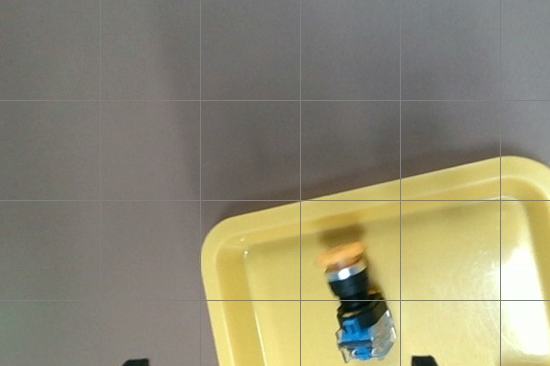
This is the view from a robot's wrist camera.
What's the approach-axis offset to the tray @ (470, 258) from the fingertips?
About 14.5 cm
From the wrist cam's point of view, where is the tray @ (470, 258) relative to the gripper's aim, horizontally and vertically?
12.3 cm right, 0.4 cm up
